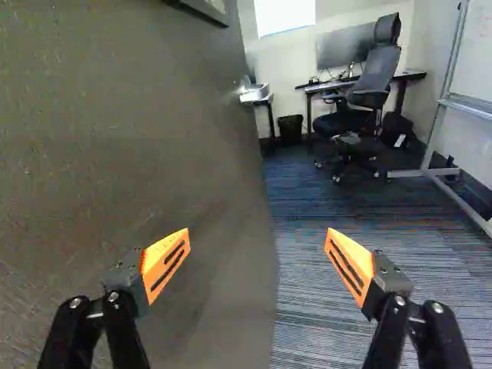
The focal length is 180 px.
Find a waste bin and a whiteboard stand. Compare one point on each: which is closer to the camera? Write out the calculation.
Waste bin: pixel (290, 131), depth ≈ 271.3 cm
Whiteboard stand: pixel (442, 173), depth ≈ 149.9 cm
Depths: 149.9 < 271.3
Closer: whiteboard stand
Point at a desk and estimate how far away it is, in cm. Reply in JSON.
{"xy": [323, 86], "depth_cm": 223.8}
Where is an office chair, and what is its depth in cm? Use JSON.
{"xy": [361, 100], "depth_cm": 157.5}
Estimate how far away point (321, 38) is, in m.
2.164
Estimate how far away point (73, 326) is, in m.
0.088
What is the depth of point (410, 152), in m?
2.035
